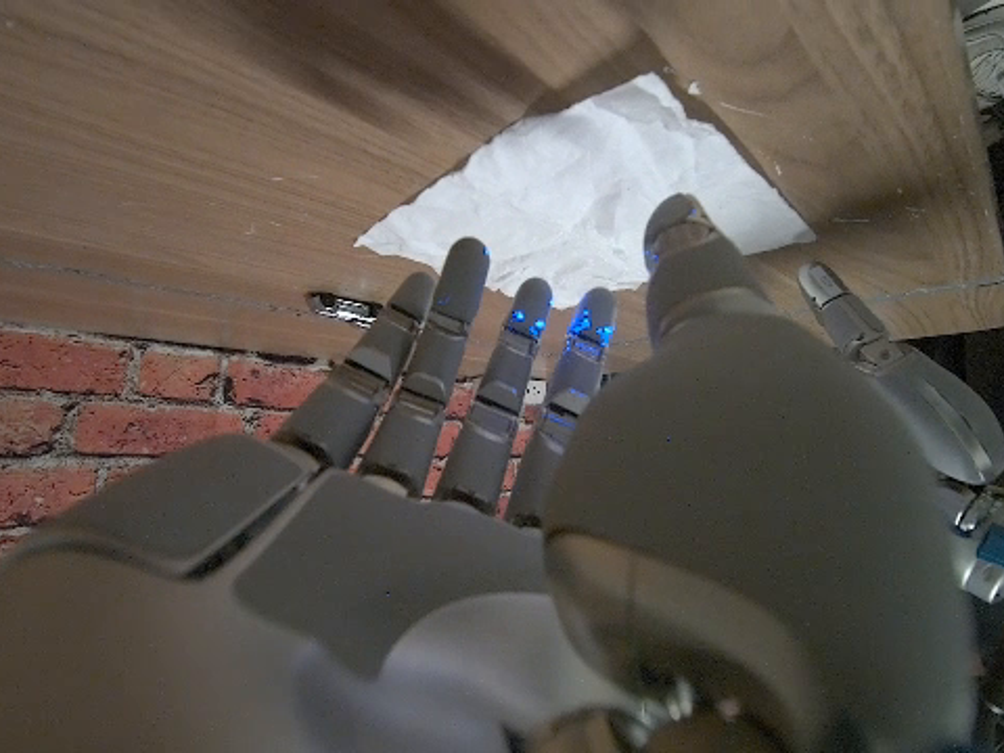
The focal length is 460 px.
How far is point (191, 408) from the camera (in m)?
0.626
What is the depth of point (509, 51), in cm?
14.8
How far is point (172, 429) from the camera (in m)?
0.612
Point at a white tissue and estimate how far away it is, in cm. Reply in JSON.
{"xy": [555, 195], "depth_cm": 22.8}
